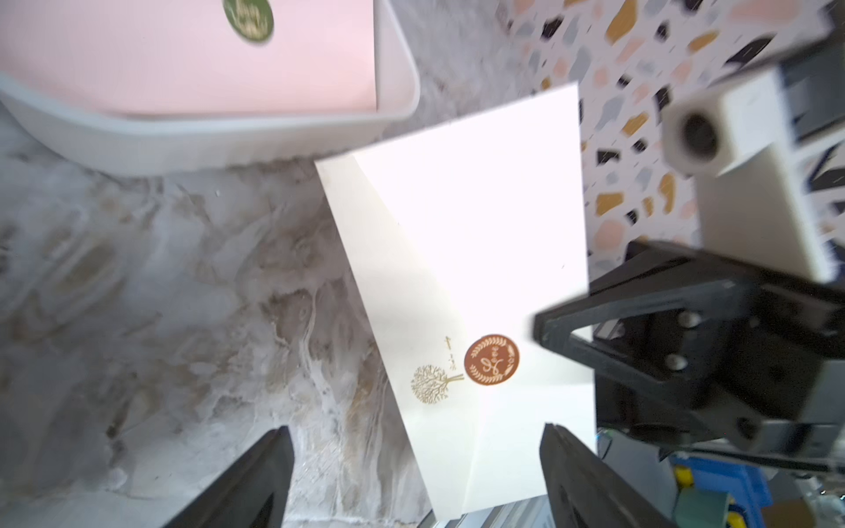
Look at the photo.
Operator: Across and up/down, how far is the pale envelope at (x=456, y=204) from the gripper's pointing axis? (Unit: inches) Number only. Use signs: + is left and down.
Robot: -0.7, -2.2
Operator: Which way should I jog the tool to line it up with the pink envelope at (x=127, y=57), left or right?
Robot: left
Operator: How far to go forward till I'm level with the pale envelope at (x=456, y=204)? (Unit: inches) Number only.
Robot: 2.5
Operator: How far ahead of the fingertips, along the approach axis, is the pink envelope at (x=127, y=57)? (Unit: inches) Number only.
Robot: 4.6
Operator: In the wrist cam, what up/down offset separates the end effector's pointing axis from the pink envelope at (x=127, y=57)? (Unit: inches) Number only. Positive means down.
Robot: -4.4
